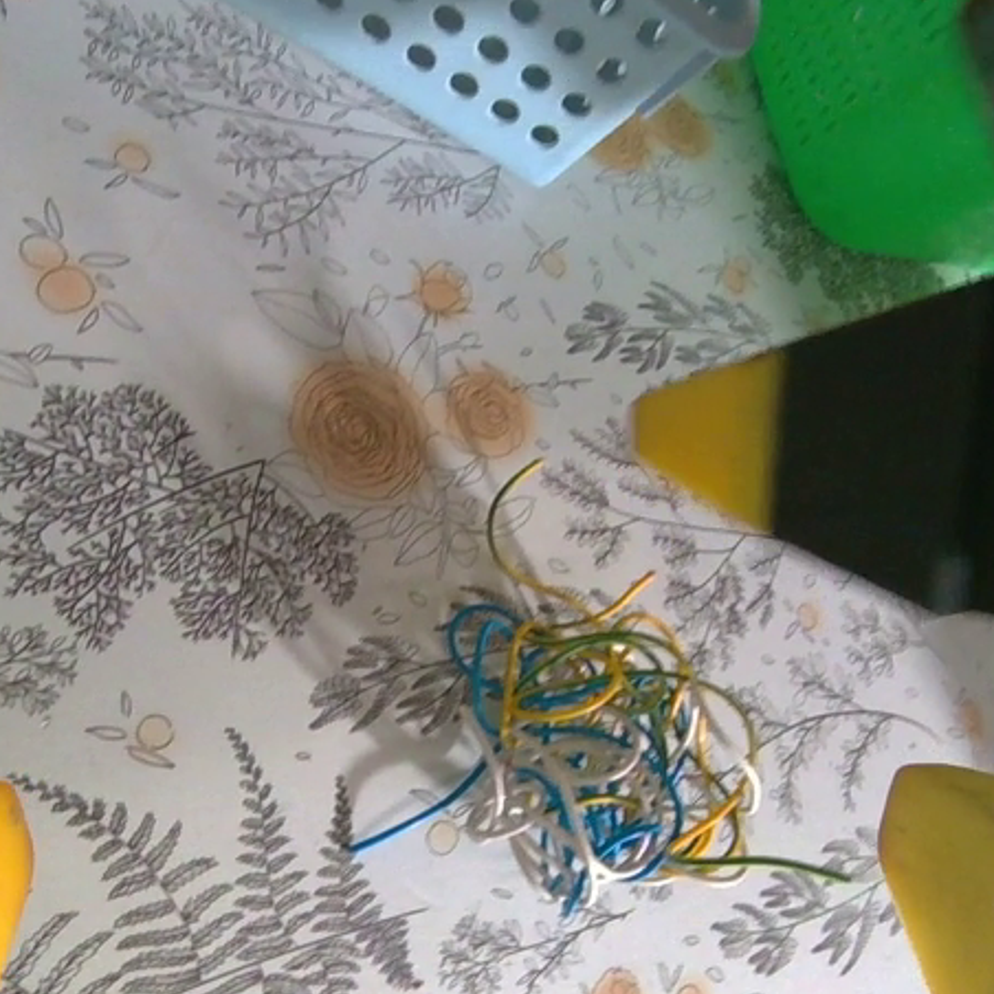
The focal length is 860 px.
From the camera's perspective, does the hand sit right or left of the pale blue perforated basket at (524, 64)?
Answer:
Left.
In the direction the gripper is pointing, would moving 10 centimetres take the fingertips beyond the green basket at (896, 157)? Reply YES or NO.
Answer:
NO.
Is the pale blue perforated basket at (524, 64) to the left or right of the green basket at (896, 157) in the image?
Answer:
Left.
